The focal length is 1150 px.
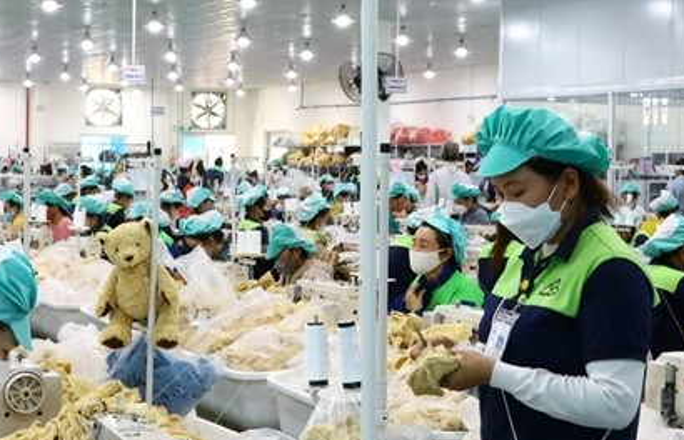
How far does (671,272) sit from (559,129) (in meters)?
3.45

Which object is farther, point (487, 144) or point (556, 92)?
point (556, 92)

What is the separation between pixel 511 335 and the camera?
238cm

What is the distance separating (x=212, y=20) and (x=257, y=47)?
343 centimetres

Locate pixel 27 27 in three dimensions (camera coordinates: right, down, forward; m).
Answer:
(-5.07, -3.11, 18.32)

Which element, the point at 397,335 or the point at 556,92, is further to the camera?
the point at 556,92

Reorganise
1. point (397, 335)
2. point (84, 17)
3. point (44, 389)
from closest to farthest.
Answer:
point (44, 389)
point (397, 335)
point (84, 17)

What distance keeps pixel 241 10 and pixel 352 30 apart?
99.0 inches

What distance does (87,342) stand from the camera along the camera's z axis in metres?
4.40

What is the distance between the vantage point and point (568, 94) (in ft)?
48.4

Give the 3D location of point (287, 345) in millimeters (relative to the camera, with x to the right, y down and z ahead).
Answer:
(-227, 528, 4800)

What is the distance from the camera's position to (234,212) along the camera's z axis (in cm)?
905

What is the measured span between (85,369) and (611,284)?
2368 mm

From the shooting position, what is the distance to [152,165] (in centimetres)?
365

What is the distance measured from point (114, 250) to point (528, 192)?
191 centimetres

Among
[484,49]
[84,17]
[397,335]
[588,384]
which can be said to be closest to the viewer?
[588,384]

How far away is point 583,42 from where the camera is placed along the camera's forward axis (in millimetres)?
14463

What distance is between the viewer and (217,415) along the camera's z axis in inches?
185

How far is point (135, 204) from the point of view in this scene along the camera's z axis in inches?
365

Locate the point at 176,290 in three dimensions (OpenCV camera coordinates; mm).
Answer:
(-557, 238, 3826)

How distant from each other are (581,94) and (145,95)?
17.7 metres

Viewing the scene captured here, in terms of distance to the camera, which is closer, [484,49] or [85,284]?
[85,284]

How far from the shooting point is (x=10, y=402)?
326 cm
